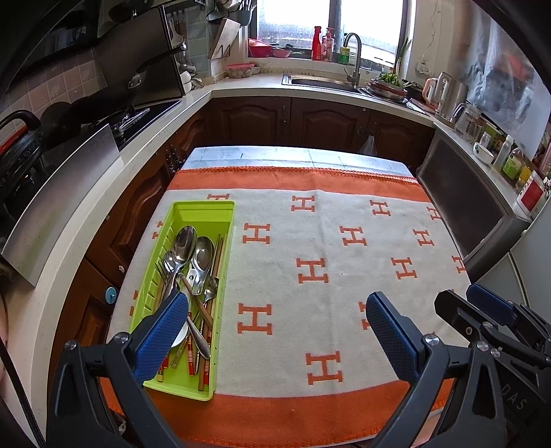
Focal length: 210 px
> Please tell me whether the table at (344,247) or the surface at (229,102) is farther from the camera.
the surface at (229,102)
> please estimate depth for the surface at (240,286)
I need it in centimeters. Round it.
30 cm
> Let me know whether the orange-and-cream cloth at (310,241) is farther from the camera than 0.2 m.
yes
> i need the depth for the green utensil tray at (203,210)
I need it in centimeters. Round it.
36 cm
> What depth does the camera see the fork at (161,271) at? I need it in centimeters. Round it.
29 cm
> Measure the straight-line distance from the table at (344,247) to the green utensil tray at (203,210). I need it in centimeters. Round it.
25 cm
